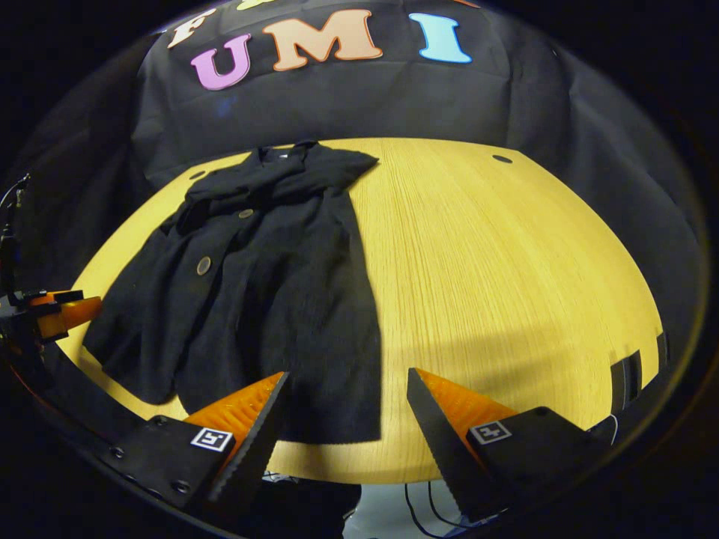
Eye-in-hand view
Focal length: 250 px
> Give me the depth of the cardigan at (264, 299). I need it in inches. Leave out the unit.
7.9
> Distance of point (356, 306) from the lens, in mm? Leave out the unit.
199
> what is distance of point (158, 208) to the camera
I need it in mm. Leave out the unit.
447
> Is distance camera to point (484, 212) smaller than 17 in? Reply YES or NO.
YES.
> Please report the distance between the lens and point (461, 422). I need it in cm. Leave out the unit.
7.7
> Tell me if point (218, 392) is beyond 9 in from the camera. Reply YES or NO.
NO.
